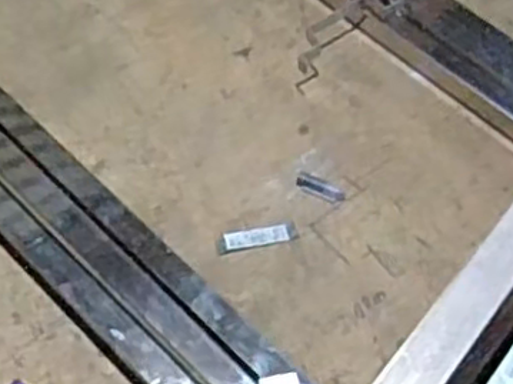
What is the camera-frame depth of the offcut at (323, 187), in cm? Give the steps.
Edge pixels: (296, 177), (345, 199)
Actual size across the view ≈ 4.7 cm
Apparent size = √((345 - 296)² + (199 - 177)²) = 54 px
Focal length ≈ 860 px
Depth = focal length · actual size / apparent size = 860 · 4.7 / 54 = 74.9 cm
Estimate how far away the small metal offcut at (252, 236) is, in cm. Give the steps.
Edge pixels: (218, 244), (294, 232)
Actual size across the view ≈ 6.6 cm
Apparent size = √((294 - 218)² + (244 - 232)²) = 77 px
Depth = focal length · actual size / apparent size = 860 · 6.6 / 77 = 73.7 cm
